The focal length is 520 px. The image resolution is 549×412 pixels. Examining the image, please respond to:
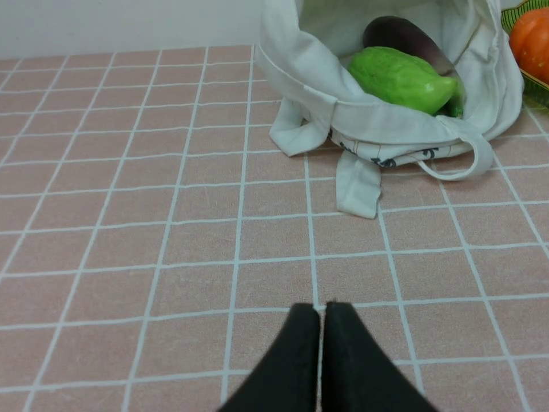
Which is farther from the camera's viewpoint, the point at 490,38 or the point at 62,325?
the point at 490,38

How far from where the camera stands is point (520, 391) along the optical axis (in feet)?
0.795

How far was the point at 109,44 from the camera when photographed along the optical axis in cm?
55.4

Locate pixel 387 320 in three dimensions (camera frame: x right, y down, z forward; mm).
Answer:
(62, 63, 279)

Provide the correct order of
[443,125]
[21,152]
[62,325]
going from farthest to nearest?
1. [21,152]
2. [443,125]
3. [62,325]

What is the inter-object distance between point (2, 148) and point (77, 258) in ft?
0.520

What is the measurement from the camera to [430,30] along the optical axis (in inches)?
17.93

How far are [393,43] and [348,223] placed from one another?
194mm

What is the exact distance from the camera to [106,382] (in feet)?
0.870

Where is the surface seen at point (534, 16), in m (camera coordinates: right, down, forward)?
(0.221, -0.160, 0.428)

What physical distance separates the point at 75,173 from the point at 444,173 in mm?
274

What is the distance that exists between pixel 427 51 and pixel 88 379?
1.108ft

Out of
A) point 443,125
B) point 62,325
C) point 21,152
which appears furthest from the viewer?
point 21,152

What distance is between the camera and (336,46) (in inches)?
19.17

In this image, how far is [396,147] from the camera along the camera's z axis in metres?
0.341

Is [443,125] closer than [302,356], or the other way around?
[302,356]

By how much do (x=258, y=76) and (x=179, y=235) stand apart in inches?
8.64

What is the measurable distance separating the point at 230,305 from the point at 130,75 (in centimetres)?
30.9

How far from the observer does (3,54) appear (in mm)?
557

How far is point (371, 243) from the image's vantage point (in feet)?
1.063

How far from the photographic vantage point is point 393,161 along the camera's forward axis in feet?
1.145

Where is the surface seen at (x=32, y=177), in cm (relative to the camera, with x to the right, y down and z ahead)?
(-17.9, -2.1, 40.1)

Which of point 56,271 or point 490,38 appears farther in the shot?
point 490,38
